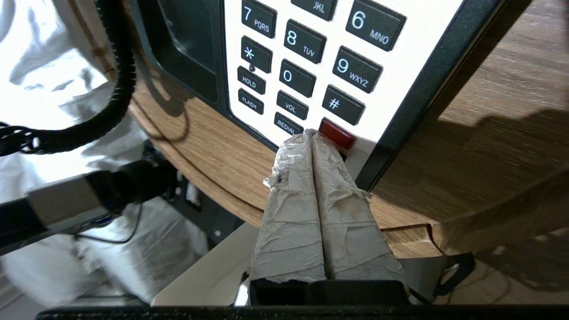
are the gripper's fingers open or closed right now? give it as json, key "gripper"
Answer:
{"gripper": "closed"}
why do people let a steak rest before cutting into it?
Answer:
resting helps the meat hold onto its juices so it stays moist when you slice it.
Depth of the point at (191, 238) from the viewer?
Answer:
about 113.4 centimetres
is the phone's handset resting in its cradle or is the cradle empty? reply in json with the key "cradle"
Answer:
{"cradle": "empty"}
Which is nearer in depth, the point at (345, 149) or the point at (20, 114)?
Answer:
the point at (345, 149)
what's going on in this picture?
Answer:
a gripper with tape-wrapped fingers is reaching toward the red button on a white and black desk phone sitting on a wooden table.
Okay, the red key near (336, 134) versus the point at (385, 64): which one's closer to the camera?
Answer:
the point at (385, 64)
